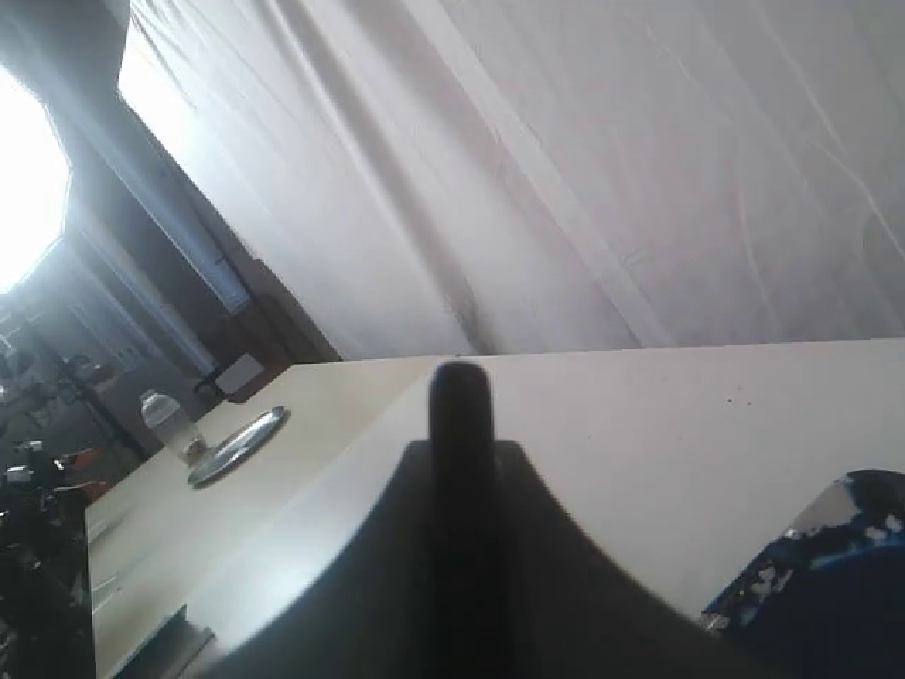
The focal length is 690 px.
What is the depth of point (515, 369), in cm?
100.0
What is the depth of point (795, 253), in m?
0.629
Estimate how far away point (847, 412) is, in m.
0.521
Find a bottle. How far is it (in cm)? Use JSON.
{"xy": [164, 416], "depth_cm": 171.3}
